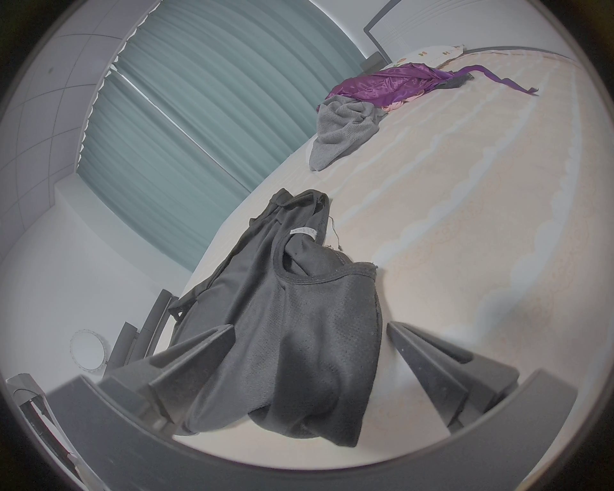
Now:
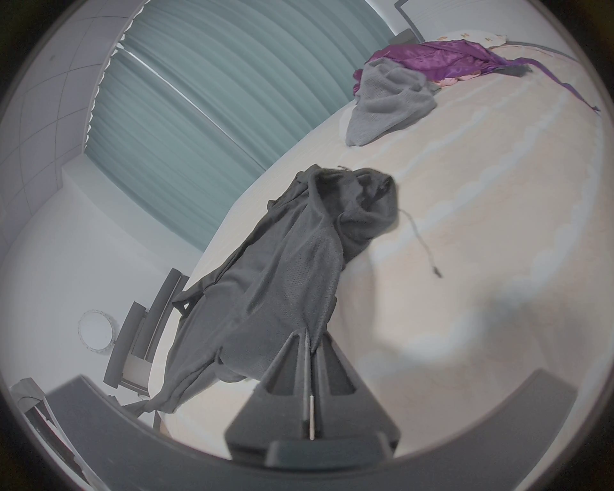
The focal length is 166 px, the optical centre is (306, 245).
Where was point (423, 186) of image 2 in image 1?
[345, 198]
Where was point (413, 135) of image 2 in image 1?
[352, 160]
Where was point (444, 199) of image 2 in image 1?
[354, 205]
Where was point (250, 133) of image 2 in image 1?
[236, 158]
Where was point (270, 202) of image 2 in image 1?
[251, 220]
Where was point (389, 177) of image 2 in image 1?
[324, 195]
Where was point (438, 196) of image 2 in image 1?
[351, 203]
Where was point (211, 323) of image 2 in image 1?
[203, 317]
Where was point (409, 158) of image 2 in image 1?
[344, 178]
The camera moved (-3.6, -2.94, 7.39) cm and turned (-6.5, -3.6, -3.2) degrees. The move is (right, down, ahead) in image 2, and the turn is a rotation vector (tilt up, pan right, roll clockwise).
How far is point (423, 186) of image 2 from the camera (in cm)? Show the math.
Match in image 1: (345, 198)
Lens distortion: too large to triangulate
Depth ≈ 12.4 cm
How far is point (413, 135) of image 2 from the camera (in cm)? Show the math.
Match in image 1: (352, 160)
Lens distortion: too large to triangulate
Depth ≈ 17.3 cm
